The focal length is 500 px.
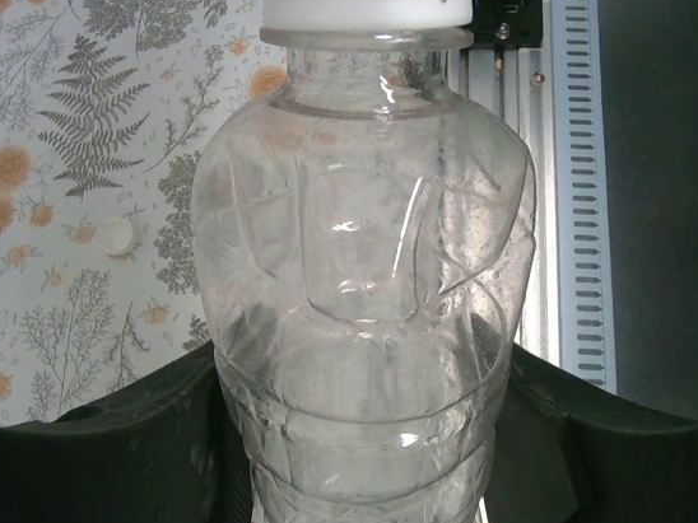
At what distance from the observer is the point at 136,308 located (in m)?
0.398

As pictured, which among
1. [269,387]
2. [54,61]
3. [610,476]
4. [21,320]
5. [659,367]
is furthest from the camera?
[54,61]

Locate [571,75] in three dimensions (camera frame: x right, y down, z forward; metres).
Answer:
(0.190, -0.159, 0.417)

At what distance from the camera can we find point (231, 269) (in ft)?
0.272

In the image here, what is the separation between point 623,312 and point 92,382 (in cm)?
41.1

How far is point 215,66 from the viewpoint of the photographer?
1.447 ft

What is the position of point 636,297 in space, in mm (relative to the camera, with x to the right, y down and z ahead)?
(220, 27, 373)

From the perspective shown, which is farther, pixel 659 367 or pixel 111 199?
pixel 111 199

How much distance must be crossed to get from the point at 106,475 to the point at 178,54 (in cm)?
46.0

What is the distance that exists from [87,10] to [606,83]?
472 mm

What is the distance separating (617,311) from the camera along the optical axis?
1.221 ft

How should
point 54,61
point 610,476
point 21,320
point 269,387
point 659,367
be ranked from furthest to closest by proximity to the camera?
point 54,61, point 21,320, point 659,367, point 269,387, point 610,476

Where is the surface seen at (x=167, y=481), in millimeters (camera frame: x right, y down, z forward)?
(-26, 32, 72)

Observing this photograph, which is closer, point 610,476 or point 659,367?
point 610,476

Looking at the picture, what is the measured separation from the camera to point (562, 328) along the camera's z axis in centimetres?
37.2

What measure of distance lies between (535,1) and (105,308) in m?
0.443

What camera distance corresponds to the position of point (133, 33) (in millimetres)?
455

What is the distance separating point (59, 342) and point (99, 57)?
25.4cm

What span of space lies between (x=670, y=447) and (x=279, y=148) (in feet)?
0.207

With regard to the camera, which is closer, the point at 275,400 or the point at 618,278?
the point at 275,400

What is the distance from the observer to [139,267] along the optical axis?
0.406 metres

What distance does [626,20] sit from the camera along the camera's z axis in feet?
1.393

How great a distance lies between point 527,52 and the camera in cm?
42.3
